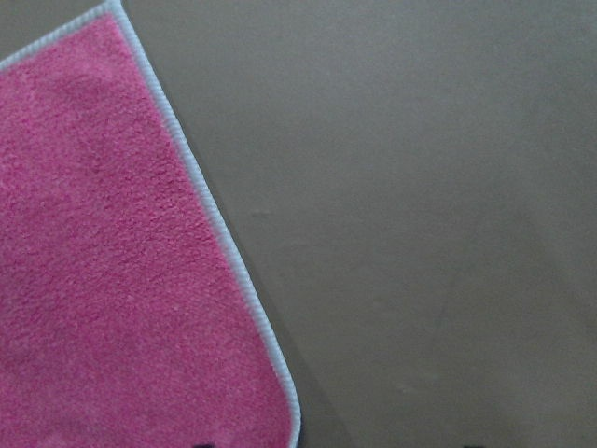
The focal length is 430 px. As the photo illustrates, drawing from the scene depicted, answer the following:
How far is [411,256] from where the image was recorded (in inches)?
7.15

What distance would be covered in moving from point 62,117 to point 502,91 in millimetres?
200

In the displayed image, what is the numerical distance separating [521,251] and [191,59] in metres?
0.167

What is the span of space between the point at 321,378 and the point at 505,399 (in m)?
0.075

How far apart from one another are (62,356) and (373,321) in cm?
14.5

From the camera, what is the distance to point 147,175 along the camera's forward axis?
0.199 m

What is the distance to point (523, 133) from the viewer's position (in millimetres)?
177

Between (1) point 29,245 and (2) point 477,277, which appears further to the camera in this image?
(1) point 29,245

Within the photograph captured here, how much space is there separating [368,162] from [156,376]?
0.440 feet

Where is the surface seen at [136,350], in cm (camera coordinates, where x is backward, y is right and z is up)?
(-19.6, -7.4, -5.8)

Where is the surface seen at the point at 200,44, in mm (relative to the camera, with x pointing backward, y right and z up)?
(-200, -46, 83)

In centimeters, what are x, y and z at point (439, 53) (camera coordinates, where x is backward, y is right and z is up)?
(-18.3, 6.0, 7.2)

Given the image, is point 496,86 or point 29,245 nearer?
point 496,86

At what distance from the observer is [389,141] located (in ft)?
0.607

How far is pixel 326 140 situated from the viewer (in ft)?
0.620

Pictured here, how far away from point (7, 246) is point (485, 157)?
0.223 m

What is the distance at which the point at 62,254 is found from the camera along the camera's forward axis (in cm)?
20.3

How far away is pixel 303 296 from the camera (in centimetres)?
18.8

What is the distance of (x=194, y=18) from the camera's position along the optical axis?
0.660ft

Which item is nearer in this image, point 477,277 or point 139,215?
point 477,277

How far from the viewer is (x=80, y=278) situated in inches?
7.92
